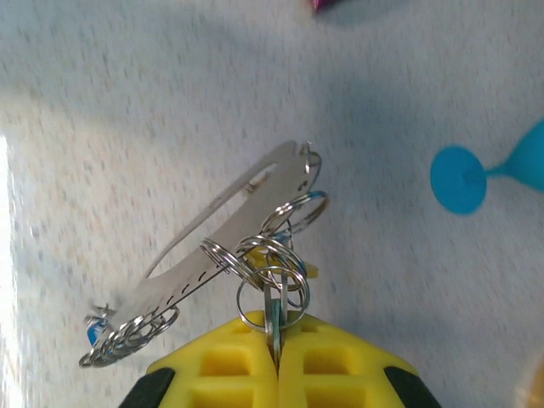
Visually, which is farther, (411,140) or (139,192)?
(411,140)

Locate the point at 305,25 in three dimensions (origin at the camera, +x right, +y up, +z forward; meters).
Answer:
(0.031, 0.175, 0.319)

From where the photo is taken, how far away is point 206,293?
0.26m

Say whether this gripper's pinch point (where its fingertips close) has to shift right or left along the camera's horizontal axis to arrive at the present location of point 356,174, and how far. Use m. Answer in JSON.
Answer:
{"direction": "right", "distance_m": 0.078}

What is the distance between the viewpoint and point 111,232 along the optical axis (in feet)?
0.80

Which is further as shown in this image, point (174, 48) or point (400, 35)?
point (400, 35)

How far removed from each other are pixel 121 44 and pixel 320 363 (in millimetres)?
284

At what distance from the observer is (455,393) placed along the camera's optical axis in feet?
1.05

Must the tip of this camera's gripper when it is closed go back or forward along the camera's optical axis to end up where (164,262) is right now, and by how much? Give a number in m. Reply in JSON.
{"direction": "forward", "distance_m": 0.160}

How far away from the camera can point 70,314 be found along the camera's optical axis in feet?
0.75

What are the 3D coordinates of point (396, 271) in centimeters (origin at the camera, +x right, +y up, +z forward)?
(11.8, -6.1, 31.7)

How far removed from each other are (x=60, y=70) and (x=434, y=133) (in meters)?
0.35

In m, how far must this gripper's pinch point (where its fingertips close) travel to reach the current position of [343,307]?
0.22

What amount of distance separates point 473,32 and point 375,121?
19.2 cm

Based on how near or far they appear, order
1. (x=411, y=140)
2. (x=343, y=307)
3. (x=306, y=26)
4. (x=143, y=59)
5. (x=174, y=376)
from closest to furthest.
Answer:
(x=174, y=376) < (x=143, y=59) < (x=343, y=307) < (x=306, y=26) < (x=411, y=140)

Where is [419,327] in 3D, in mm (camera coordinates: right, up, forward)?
(140, -115, 317)

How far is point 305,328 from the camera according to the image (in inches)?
3.21

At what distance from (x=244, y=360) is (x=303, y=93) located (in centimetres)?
27.8

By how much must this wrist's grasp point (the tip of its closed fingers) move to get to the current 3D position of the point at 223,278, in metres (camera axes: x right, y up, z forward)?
(-0.041, -0.022, 0.173)

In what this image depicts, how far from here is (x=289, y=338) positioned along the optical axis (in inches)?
2.96

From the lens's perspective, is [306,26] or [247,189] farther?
[306,26]

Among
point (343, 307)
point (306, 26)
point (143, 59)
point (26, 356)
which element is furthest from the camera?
point (306, 26)

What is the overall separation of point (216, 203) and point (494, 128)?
33.3 cm

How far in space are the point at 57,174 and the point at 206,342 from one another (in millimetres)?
223

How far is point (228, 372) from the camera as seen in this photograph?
0.238 feet

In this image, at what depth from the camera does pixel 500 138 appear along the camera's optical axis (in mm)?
383

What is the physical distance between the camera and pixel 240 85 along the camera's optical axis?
0.954 feet
